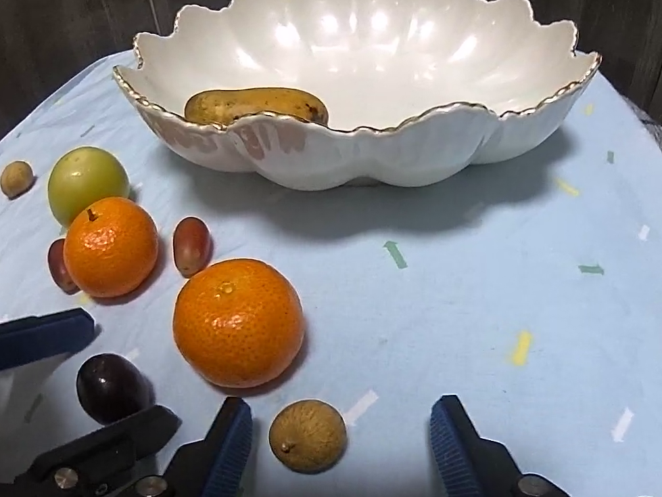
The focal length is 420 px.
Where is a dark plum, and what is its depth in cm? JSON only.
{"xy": [111, 389], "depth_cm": 12.1}
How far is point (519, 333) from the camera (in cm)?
14.7
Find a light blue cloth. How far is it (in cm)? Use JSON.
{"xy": [537, 303], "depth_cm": 15.4}
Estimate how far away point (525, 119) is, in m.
0.14
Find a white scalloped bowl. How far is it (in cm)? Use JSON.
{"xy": [401, 161], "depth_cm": 14.8}
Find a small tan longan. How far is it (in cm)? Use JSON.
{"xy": [308, 434], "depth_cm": 11.3}
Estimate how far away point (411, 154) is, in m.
0.14
